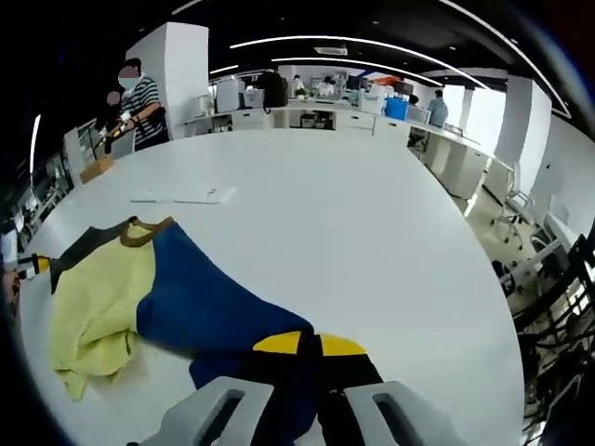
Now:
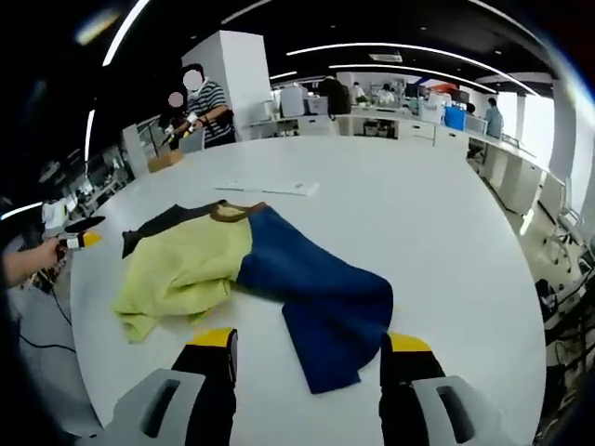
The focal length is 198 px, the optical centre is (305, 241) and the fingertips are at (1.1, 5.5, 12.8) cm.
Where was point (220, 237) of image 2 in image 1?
[126, 269]
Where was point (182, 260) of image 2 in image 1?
[90, 305]
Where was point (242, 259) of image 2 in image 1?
[137, 305]
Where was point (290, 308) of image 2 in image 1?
[197, 368]
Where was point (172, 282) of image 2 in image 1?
[81, 338]
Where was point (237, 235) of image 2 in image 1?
[141, 265]
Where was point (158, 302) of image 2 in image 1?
[75, 363]
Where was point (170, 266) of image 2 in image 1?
[81, 313]
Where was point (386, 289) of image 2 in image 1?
[305, 333]
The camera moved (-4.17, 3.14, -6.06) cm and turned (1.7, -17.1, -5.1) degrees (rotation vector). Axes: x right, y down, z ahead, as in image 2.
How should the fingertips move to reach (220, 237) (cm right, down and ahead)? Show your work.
Same point in image 1: (126, 269)
Lens distortion: too large to triangulate
Depth by eye ≈ 31.2 cm
Right of the camera ≈ -14.3 cm
Down from the camera ≈ -0.7 cm
From the fingertips = (right, down, depth) - fingertips = (-14.3, -0.7, 31.2) - (1.1, 5.5, 12.8) = (-15.4, -6.2, 18.4) cm
Would closing now pinch that exact spot? no
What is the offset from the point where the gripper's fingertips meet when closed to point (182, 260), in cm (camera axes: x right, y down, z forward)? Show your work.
Same point in image 1: (90, 305)
Lens distortion: too large to triangulate
Depth by eye ≈ 25.6 cm
Right of the camera ≈ -18.5 cm
Down from the camera ≈ 2.9 cm
From the fingertips = (right, down, depth) - fingertips = (-18.5, 2.9, 25.6) - (1.1, 5.5, 12.8) = (-19.6, -2.6, 12.8) cm
Would closing now pinch that exact spot? no
